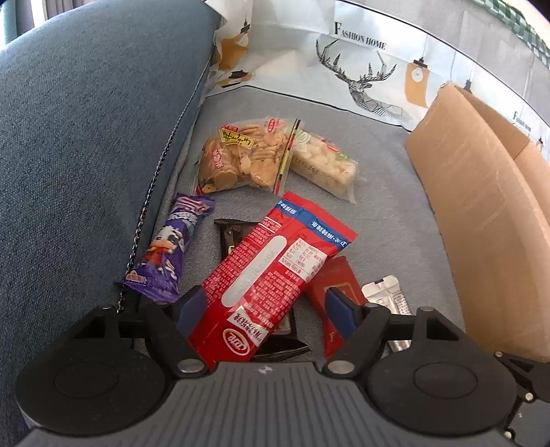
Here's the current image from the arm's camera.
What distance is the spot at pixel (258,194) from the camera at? 9 in
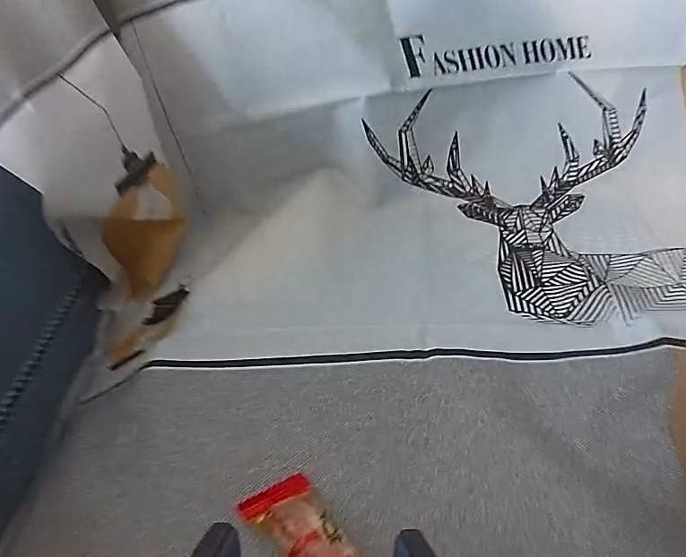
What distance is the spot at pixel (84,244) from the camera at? 15 in
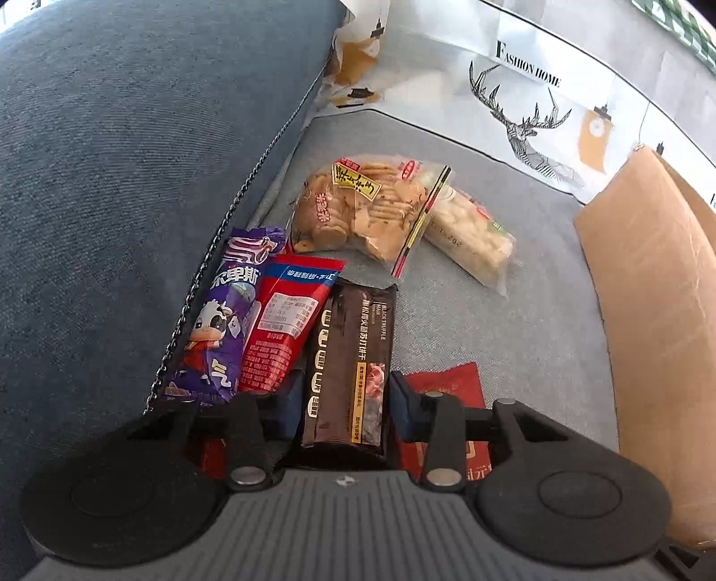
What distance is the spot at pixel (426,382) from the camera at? 7 in
